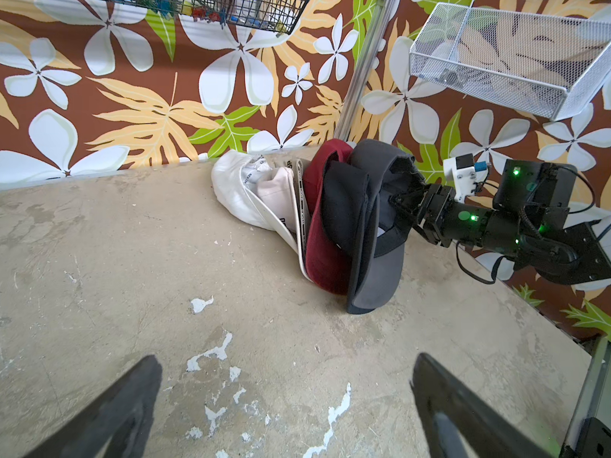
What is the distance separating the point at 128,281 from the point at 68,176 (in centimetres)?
30.0

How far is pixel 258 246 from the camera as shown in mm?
445

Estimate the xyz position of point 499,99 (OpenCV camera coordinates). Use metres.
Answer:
(0.316, -0.199, 0.442)

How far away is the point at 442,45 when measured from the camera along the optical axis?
592 mm

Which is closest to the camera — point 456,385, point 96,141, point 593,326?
point 456,385

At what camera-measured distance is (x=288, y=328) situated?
358mm

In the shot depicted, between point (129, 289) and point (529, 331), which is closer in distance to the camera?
point (129, 289)

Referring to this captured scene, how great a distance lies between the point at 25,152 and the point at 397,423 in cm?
68.8

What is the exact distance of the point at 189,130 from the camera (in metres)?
0.56

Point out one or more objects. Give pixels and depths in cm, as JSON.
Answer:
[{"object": "grey baseball cap", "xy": [373, 245], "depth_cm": 31.6}]

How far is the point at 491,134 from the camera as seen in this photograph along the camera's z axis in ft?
1.85

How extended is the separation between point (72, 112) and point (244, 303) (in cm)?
43.3

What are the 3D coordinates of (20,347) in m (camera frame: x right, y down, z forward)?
(-0.308, 0.120, 0.258)

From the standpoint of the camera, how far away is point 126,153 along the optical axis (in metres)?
0.51

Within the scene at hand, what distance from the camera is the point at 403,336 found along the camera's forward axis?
40.0 centimetres

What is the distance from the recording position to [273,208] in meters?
0.42

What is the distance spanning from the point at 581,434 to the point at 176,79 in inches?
32.20

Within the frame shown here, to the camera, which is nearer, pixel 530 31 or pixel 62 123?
pixel 62 123
